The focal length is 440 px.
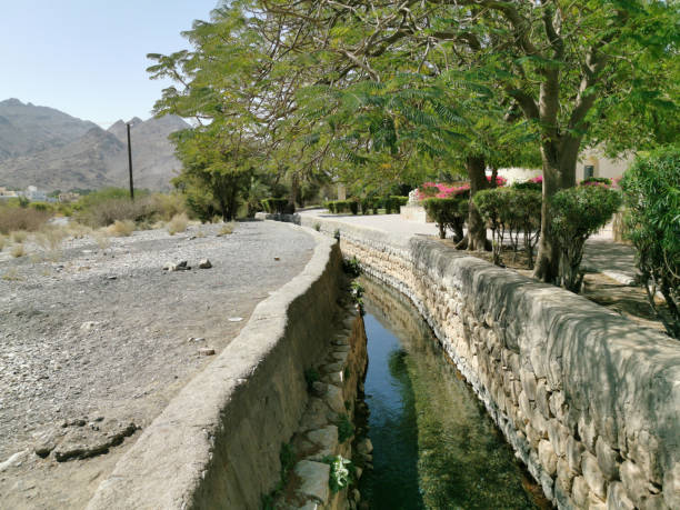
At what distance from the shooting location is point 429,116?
294 centimetres

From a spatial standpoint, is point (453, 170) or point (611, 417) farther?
point (453, 170)

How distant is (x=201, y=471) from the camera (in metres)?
1.75

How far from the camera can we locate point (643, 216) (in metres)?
3.66

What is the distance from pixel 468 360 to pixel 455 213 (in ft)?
22.0

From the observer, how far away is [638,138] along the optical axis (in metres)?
7.95

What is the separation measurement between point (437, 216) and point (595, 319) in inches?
403

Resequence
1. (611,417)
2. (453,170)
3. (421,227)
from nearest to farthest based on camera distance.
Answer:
(611,417) → (453,170) → (421,227)

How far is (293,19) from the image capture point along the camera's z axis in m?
5.54

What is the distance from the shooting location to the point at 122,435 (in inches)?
92.0

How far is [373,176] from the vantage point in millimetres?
6871

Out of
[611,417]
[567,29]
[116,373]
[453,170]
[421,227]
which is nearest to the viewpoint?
[611,417]

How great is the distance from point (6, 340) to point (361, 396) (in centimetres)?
400

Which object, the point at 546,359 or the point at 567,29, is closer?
the point at 546,359

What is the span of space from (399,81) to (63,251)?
11.2 metres

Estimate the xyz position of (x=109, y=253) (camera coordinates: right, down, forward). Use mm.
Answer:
(-5645, -27, 10750)

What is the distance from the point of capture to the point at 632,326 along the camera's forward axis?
2.86 meters

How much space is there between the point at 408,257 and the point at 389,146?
805 centimetres

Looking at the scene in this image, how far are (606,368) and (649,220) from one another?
5.21ft

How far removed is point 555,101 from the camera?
6406 mm

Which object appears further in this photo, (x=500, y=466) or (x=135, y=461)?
(x=500, y=466)

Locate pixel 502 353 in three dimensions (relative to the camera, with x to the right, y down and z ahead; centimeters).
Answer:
(174, 106, 469)

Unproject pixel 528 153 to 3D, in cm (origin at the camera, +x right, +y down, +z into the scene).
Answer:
(405, -217, 944)
